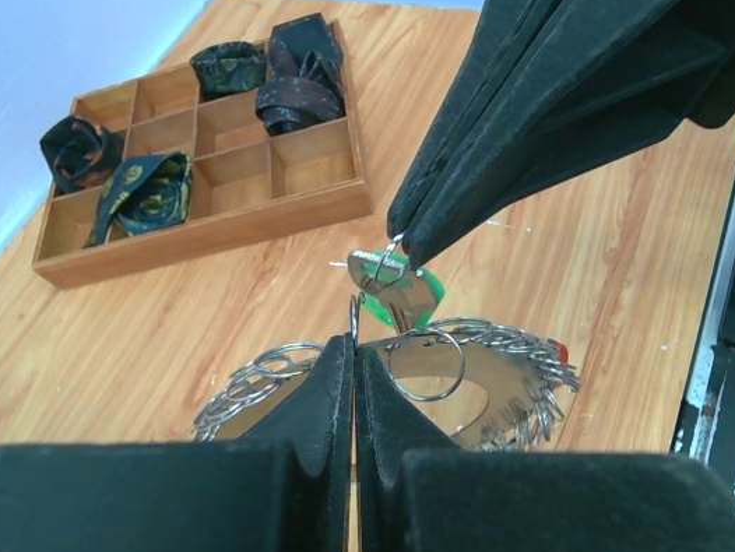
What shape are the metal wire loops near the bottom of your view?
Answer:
Round
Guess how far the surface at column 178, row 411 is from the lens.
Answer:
It's 47.1 cm away.
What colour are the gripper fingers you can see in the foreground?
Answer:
Black or dark grey
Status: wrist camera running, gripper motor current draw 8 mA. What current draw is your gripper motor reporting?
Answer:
My gripper motor is reporting a current draw of 8 mA.
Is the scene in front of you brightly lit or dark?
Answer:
Brightly lit
